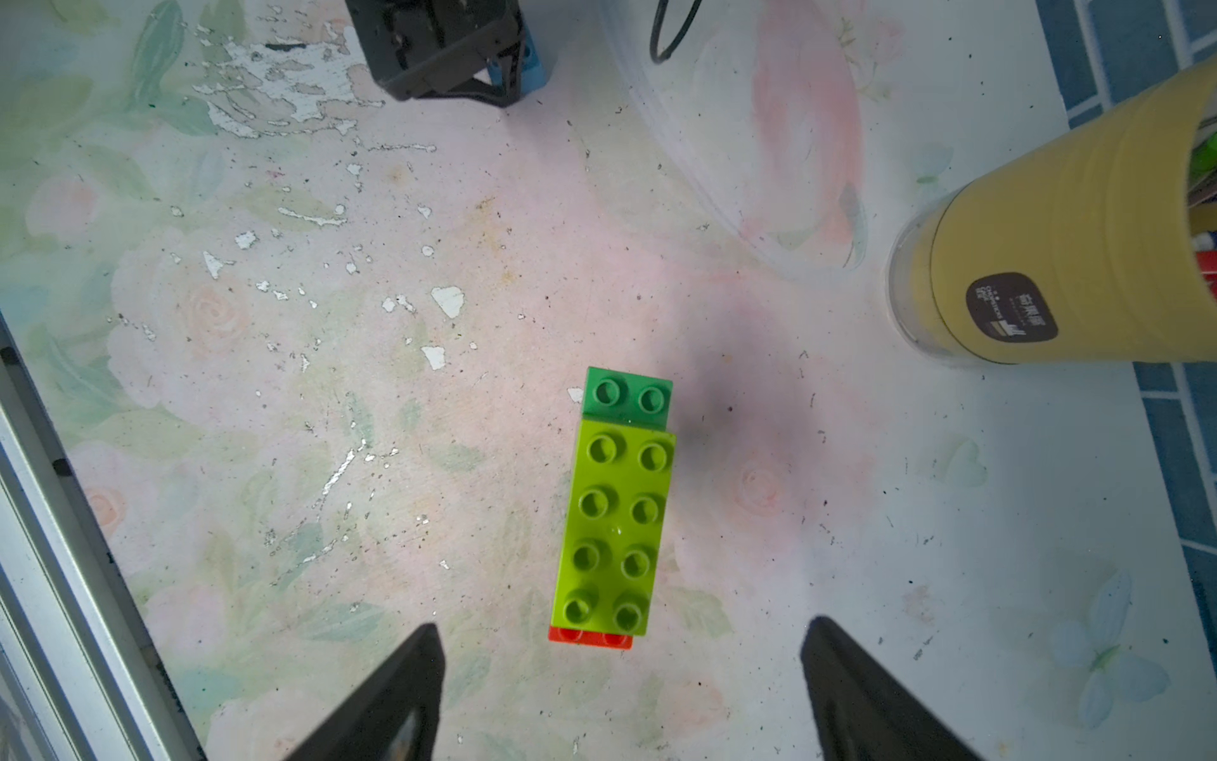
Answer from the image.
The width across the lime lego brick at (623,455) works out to 3.4 cm.
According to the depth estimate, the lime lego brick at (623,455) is 15.3 cm from the camera.
